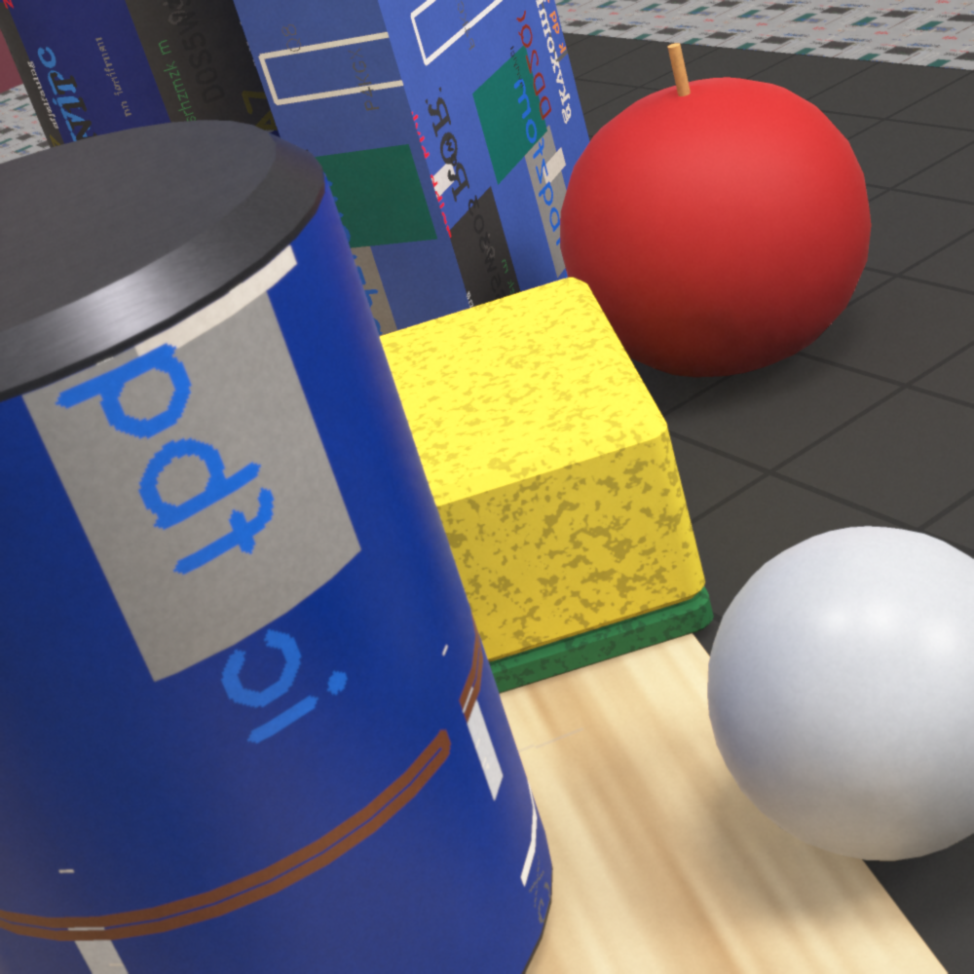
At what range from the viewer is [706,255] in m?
0.309

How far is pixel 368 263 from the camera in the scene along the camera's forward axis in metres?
0.359

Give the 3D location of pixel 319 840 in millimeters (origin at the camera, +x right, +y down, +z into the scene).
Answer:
(-18, 39, 177)

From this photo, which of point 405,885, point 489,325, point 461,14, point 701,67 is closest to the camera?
point 405,885

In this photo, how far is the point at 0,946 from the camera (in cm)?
18.8

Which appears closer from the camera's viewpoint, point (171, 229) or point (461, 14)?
point (171, 229)

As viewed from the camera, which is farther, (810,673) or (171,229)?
(810,673)

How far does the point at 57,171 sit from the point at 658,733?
4.79 inches

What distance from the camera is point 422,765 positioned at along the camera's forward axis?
18.6 centimetres

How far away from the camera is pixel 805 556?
0.203 meters

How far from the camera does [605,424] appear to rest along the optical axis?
25.2 centimetres

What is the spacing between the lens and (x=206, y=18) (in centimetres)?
37.7

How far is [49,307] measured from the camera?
0.492 feet

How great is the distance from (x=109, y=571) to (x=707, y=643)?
0.438 ft

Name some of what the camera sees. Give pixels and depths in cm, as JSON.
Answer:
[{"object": "ball", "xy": [853, 693], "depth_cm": 18.9}]

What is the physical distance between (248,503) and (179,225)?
2.9 cm

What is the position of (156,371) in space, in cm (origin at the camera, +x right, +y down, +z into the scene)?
(-3.1, -1.1, 15.1)

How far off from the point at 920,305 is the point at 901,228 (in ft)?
0.144
